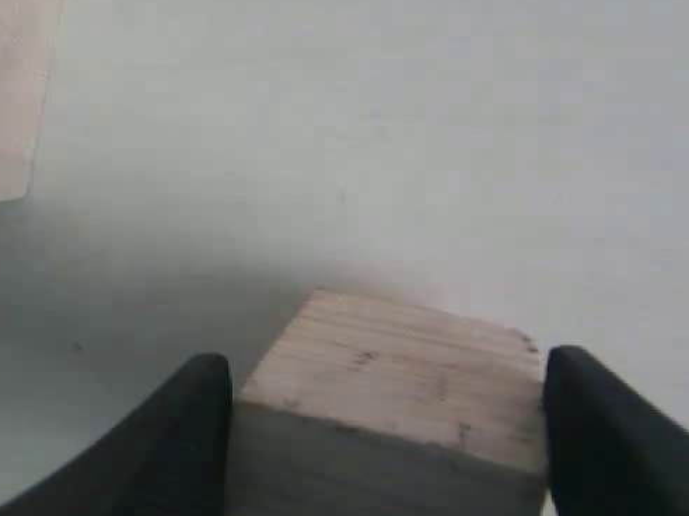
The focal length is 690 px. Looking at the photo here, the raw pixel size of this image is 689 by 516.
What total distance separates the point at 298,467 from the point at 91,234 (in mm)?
121

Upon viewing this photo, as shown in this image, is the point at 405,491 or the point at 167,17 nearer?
the point at 405,491

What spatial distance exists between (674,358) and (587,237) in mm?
35

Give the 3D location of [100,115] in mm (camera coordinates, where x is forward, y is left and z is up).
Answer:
(192, 67, 39)

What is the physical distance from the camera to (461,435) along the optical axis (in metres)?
0.101

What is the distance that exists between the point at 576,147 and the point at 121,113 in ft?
0.395

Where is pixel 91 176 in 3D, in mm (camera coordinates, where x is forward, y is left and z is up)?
(196, 70, 23)

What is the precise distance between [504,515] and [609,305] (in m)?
0.084

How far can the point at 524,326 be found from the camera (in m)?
0.172

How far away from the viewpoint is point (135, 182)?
0.193 meters

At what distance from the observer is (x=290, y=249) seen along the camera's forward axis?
0.185 m

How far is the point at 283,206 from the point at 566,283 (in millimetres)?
75

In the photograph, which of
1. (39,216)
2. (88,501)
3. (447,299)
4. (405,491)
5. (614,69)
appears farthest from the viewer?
(39,216)

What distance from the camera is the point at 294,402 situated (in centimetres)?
10.5

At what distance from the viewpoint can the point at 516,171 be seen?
0.543 ft

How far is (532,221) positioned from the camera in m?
0.167

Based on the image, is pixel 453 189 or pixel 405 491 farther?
pixel 453 189

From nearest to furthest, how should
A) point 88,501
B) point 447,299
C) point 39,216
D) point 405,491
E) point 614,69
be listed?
point 88,501, point 405,491, point 614,69, point 447,299, point 39,216

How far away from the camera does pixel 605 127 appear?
0.158 m

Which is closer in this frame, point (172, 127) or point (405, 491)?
point (405, 491)

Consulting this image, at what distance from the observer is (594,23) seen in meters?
0.155

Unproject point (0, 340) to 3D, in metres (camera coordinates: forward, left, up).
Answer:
(0.213, 0.101, -0.024)

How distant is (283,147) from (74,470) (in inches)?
4.34
